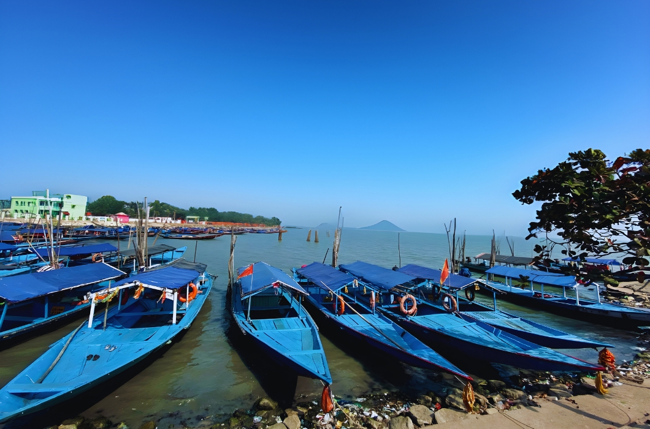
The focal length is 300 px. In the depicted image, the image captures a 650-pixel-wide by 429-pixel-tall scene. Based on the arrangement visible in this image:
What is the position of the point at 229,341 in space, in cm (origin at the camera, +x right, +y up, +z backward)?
(-429, -567, -1323)

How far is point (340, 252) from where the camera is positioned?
61.3m

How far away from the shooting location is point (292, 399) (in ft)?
28.5

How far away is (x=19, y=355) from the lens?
10.8 m

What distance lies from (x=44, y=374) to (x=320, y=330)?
10135 mm

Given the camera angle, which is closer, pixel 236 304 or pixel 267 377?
pixel 267 377

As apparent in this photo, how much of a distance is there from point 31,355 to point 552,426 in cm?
1661

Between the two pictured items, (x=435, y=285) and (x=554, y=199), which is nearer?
(x=554, y=199)

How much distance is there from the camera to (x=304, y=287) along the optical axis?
19453 mm

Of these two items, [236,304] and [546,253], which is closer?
[546,253]

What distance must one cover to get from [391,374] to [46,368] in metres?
10.1

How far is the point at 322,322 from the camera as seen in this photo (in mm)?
15406

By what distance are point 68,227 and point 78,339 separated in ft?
209

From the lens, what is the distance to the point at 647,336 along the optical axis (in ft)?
48.0

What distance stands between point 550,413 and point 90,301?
1479 centimetres

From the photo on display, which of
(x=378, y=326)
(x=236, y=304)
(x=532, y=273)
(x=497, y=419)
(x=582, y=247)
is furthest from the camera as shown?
(x=532, y=273)

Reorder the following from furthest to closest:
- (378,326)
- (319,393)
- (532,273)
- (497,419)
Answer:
(532,273), (378,326), (319,393), (497,419)

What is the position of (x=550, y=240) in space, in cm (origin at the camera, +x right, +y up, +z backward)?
(417, -48, -545)

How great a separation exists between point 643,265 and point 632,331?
1691 centimetres

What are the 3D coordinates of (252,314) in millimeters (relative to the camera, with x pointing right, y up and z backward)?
(-3343, -4585, -13602)

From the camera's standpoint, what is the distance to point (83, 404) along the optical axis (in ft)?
26.7

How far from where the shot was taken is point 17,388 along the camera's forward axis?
21.5ft

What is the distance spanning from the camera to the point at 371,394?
911 cm
